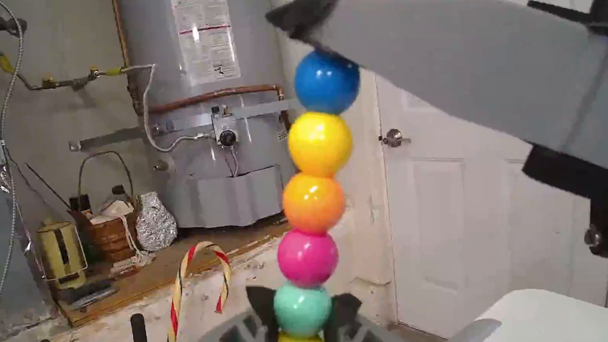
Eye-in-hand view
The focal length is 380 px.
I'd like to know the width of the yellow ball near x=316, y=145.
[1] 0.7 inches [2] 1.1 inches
[1]

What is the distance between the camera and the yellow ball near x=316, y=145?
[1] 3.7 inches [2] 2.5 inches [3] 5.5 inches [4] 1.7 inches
[1]

